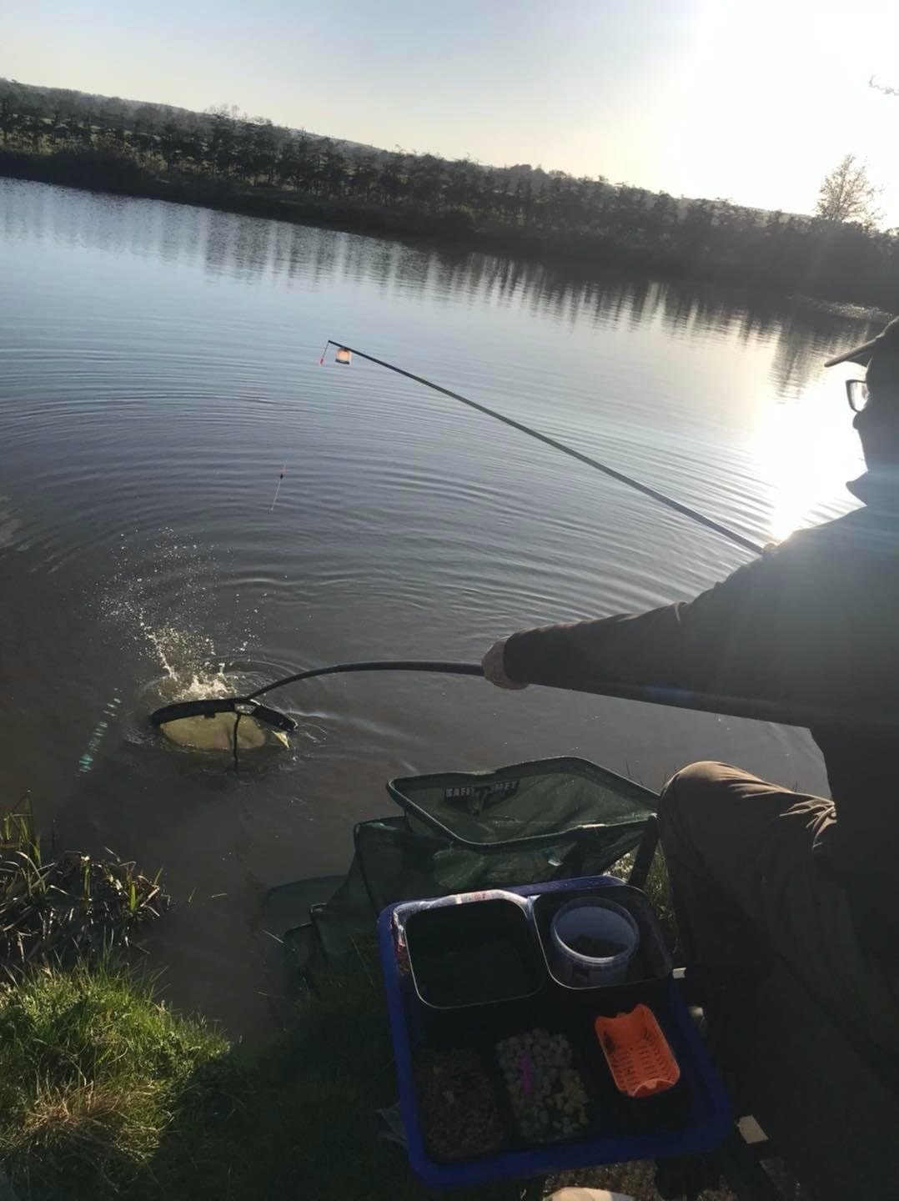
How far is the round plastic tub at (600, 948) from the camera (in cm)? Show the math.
Endpoints: (594, 897), (594, 987)
Physical span ≈ 22.7 cm
Span in the image = 987 − 897 = 90 px
Focal length ≈ 860 px
Distance = focal length × physical span / span in the image = 860 × 22.7 / 90 = 216.9 cm
